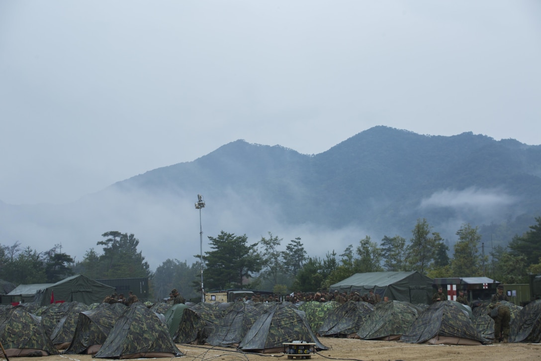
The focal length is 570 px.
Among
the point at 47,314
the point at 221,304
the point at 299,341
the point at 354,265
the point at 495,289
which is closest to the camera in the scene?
the point at 299,341

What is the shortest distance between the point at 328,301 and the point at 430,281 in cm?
1130

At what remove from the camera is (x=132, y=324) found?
47.0 feet

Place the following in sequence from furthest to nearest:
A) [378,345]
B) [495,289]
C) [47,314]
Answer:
[495,289], [47,314], [378,345]

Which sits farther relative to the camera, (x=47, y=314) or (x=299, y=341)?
(x=47, y=314)

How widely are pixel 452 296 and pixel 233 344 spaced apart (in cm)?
1739

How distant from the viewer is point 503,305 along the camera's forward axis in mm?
16703

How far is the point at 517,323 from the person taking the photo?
16906 millimetres

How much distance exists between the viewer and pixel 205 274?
6512 cm

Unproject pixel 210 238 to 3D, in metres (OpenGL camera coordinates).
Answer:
(-6.93, -6.67, -66.38)

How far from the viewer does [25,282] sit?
65.1m

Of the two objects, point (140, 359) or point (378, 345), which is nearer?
point (140, 359)

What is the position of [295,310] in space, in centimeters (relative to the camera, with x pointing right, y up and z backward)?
(69, -356, -1570)

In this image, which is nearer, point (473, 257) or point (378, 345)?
point (378, 345)

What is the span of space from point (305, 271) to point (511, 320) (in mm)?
34697

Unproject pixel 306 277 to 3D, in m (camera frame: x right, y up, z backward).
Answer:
(3.21, -8.71, -51.84)

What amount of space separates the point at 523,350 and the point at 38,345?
41.5 feet

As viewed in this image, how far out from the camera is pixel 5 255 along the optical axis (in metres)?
78.6

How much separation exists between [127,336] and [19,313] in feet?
12.2

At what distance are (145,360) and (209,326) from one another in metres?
5.79

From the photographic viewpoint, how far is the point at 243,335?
17.7 m

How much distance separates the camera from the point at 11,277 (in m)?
66.1

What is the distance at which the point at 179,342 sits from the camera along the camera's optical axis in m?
19.0
